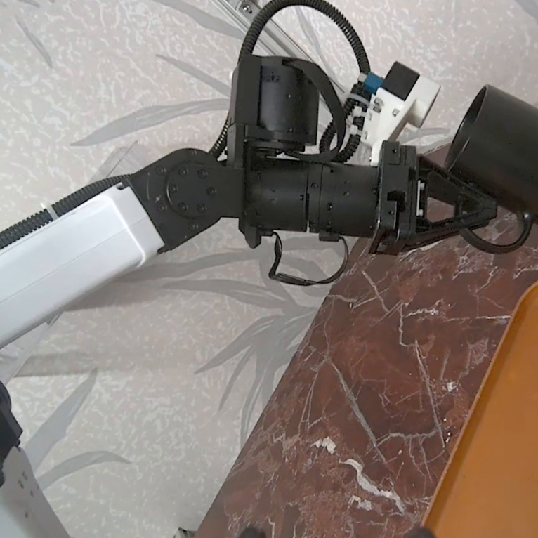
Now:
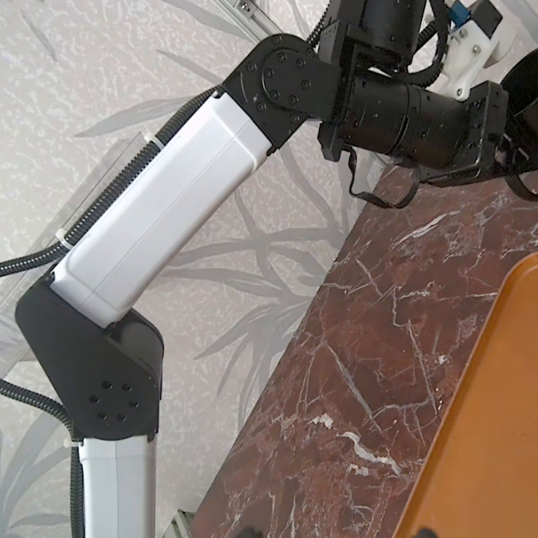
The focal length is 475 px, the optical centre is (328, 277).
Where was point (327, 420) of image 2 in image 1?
[330, 444]
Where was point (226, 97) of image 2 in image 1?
moved
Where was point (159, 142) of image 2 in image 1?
moved
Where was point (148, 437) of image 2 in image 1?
moved
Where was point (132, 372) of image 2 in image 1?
moved
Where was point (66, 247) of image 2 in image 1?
moved
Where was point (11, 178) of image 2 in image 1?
[6, 189]
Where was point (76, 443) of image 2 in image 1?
moved
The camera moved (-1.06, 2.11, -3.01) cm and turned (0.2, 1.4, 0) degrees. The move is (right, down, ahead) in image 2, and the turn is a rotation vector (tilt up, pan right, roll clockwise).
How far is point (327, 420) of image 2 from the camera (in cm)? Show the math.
Match in image 1: (330, 444)
Lens distortion: small, but non-square pixels can throw off triangulation
Depth by eye ≈ 60.0 cm
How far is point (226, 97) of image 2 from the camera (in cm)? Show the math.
Match in image 1: it moved, so can't triangulate
Depth by eye ≈ 32.6 cm
